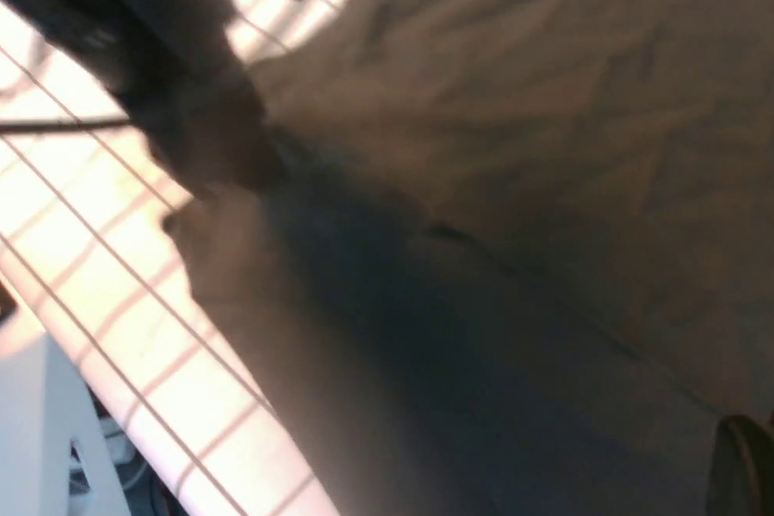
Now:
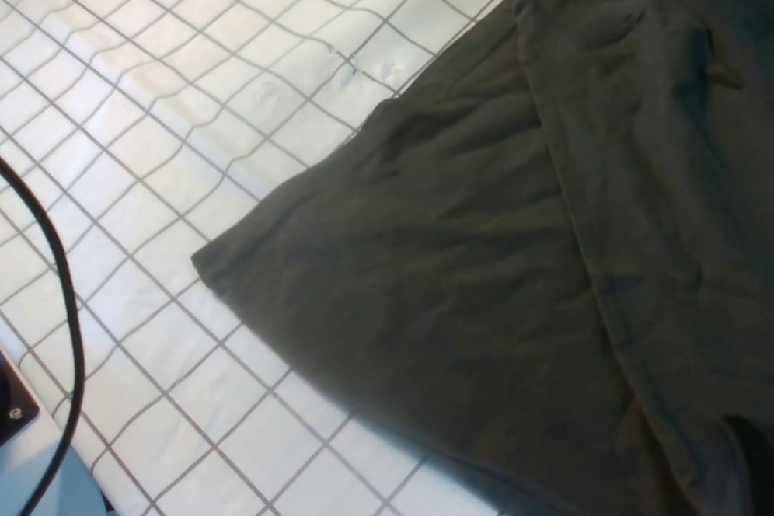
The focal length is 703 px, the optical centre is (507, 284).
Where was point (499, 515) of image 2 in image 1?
hidden
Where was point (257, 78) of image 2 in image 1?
out of view
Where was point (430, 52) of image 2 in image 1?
out of view
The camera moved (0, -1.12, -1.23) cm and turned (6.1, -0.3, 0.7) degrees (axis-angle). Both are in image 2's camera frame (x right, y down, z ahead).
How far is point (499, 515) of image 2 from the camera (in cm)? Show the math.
Match in image 1: hidden, so can't triangulate
Depth ≈ 33.6 cm
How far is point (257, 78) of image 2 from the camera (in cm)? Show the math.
Match in image 1: out of view, so can't triangulate
Depth ≈ 53.5 cm
